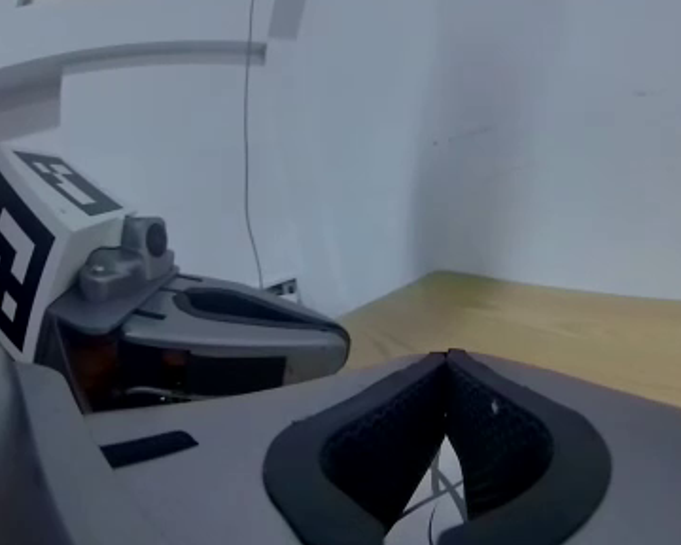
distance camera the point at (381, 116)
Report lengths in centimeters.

The distance between the lens and the point at (381, 116) is 53.4 cm.

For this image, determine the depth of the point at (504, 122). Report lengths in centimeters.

The camera is separated from the point at (504, 122) by 31.0 cm.

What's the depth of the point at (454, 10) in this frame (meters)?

The point at (454, 10) is at a depth of 0.305 m.

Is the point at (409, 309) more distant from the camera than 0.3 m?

Yes

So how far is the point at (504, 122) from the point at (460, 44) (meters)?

Straight-line distance, the point at (504, 122) to the point at (460, 44): 0.153 m.

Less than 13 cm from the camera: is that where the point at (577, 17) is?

No

